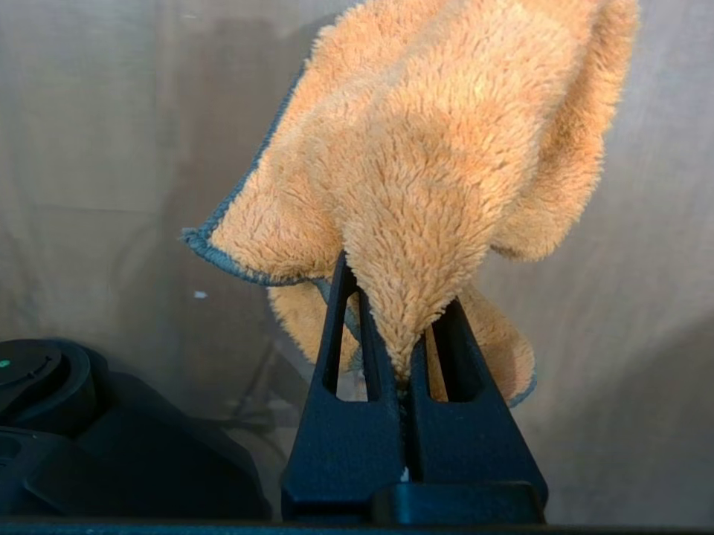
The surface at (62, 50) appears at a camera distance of thirty-nine centimetres.
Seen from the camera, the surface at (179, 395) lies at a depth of fifty-two centimetres.
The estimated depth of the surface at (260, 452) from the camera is fifty-four centimetres.
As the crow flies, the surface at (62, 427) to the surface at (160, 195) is twenty-three centimetres.
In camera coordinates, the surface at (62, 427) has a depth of forty-three centimetres.
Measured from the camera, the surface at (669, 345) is forty-nine centimetres away.
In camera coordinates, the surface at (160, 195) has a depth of forty-four centimetres.
